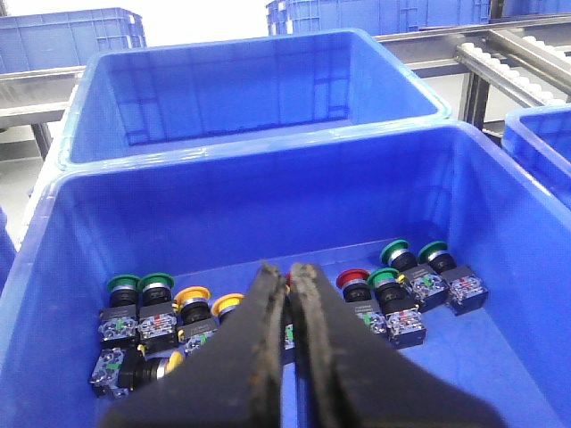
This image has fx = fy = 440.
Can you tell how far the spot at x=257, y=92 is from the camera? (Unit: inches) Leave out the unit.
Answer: 28.2
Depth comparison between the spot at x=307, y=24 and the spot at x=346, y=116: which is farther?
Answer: spot at x=307, y=24
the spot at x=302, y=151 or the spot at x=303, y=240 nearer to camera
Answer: spot at x=302, y=151
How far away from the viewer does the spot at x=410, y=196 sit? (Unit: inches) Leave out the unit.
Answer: 20.2
